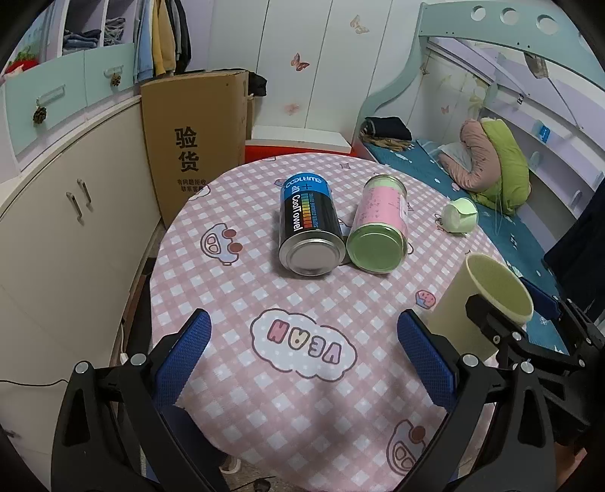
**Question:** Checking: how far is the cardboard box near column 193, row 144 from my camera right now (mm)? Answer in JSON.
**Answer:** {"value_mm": 885}

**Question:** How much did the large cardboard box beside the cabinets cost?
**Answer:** The photo doesn't show what the box cost, so I can't tell.

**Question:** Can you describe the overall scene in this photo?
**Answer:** A round table with a patterned checked cloth stands in a bedroom, with two cans and a pale cup-like container on or above it. Around it are cabinets, a cardboard box, hanging clothes and a bed with a blue-green frame. Black gripper parts with blue pads show at the bottom of the view.

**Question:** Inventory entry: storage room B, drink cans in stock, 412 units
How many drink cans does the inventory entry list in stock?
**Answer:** 412 units

